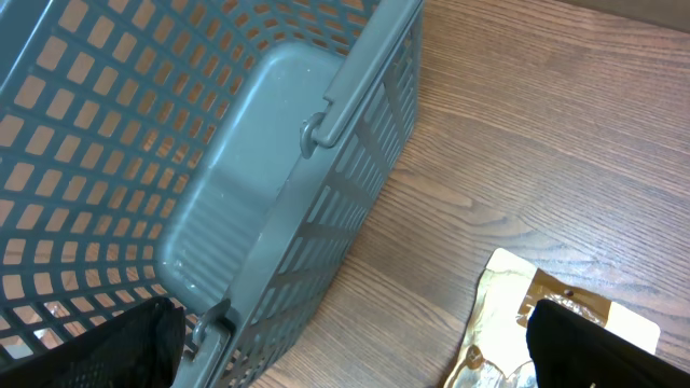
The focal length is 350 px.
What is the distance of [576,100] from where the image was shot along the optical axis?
1.239 feet

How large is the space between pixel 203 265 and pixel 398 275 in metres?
0.252

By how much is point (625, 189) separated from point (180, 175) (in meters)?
0.503

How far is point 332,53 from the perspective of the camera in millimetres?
442

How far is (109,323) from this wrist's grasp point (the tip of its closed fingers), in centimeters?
5.5

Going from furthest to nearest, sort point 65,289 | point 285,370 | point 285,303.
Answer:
point 285,370
point 65,289
point 285,303

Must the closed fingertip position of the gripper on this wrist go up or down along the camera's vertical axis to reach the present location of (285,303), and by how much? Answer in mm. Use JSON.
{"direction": "down", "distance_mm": 44}

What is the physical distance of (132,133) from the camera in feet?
1.164

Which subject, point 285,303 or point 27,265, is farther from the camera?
point 27,265

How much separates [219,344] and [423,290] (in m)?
0.283

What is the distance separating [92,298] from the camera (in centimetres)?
35.4

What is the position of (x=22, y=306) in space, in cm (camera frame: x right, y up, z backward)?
(-29.3, -10.1, -31.3)

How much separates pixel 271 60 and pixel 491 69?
0.917 feet

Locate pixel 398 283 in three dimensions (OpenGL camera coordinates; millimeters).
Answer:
(58, -101, -398)

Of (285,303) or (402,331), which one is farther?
(402,331)

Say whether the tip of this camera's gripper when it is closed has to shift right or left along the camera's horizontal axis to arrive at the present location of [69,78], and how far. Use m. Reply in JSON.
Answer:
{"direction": "left", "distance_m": 0.227}

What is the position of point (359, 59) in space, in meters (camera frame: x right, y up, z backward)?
(0.005, 0.058, -0.151)

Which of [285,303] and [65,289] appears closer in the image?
[285,303]

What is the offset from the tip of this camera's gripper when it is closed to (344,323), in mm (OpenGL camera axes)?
(-2, -117, -313)

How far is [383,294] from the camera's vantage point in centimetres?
40.1

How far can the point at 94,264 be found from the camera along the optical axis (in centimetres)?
38.2

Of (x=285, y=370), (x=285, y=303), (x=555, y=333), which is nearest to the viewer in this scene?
(x=555, y=333)

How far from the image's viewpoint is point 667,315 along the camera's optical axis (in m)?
0.324

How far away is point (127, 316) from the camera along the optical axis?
0.079 meters

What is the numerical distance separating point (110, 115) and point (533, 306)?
44.3 centimetres

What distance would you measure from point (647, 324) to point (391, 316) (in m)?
0.240

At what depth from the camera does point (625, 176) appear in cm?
35.3
